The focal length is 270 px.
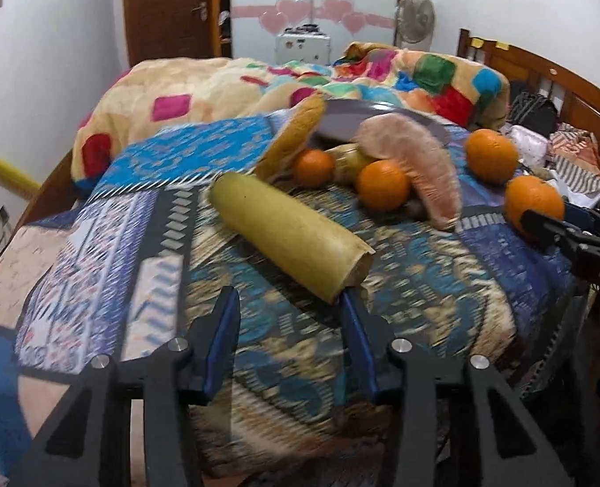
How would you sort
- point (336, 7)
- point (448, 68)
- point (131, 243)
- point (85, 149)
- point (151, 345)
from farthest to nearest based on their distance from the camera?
1. point (336, 7)
2. point (448, 68)
3. point (85, 149)
4. point (131, 243)
5. point (151, 345)

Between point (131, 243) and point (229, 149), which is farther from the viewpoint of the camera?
point (229, 149)

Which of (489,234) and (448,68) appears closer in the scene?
(489,234)

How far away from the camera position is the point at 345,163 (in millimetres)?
199

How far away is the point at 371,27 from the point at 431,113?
1.749 m

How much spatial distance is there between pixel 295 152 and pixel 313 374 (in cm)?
15.3

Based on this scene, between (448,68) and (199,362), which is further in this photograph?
(448,68)

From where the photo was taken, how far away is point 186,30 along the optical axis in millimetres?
1727

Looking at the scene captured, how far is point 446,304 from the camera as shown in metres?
0.127

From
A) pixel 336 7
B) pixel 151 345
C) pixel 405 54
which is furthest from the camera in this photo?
pixel 336 7

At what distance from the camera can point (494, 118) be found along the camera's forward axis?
0.632m

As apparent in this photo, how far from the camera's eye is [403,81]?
0.708 meters

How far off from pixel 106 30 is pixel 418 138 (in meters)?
2.655

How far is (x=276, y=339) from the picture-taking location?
117 millimetres

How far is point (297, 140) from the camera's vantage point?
0.191 m

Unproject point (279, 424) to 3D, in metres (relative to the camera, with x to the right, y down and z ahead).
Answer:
(-0.008, 0.076, 0.095)

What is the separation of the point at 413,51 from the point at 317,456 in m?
1.030

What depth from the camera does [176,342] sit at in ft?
0.242

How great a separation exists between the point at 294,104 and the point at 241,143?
26.7 cm

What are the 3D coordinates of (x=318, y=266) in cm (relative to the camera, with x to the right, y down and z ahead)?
(0.8, 1.0, 11.6)

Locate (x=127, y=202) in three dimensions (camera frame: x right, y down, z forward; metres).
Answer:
(-0.148, -0.033, 0.197)

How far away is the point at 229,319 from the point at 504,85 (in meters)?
0.872

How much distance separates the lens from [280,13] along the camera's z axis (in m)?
1.459
